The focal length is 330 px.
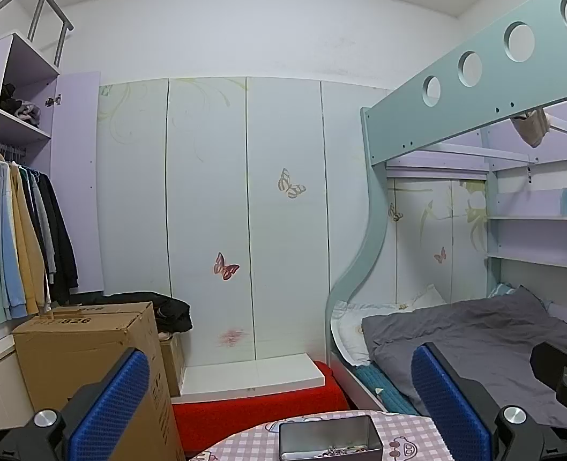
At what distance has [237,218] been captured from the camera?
1566mm

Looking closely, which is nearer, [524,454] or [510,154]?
[524,454]

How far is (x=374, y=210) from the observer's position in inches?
65.78

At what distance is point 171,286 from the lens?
1.505 meters

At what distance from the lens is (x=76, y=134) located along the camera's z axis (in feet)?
4.359

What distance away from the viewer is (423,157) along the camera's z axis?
5.566 ft

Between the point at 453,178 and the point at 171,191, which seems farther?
the point at 453,178

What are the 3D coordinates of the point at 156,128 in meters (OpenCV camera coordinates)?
(-0.612, -0.502, 1.484)

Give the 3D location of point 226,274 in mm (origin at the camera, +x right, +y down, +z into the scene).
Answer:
(-272, 206, 1558)

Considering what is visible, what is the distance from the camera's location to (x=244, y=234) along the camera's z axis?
61.91 inches

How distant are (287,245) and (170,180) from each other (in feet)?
2.124

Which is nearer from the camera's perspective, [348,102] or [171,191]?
[171,191]

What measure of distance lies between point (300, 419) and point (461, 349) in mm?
937

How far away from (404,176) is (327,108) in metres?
0.548

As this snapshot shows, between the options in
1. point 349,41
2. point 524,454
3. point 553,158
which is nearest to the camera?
point 524,454

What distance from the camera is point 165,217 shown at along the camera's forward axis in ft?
4.916

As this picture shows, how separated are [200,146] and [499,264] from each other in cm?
192.8

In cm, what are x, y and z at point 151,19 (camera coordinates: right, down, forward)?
(-72.0, -119.0, 146.7)

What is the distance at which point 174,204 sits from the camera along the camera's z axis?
1.507m

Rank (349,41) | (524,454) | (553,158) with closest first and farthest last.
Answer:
1. (524,454)
2. (553,158)
3. (349,41)

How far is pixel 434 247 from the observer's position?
5.781ft

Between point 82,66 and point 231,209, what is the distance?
116.8cm

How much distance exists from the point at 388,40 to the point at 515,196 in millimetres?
1222
